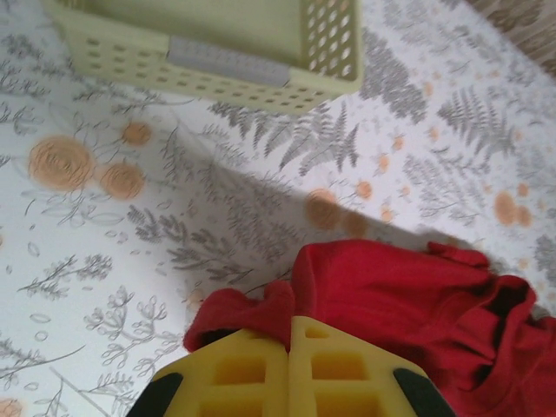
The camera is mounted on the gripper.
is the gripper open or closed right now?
it's closed, with the two yellow fingers together at the tips.
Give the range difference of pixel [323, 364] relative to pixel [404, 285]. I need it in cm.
about -24.8 centimeters
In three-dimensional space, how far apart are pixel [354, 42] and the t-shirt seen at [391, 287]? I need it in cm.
about 21.5 centimeters
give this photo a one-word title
laundry
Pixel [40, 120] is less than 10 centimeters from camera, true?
no
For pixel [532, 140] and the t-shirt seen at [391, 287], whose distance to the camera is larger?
pixel [532, 140]
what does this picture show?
a yellow two-fingered gripper is at a piece of red cloth on a white fabric with a leaf and flower print, with a pale green plastic basket nearby.
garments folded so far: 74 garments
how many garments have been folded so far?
74 garments have been folded so far.
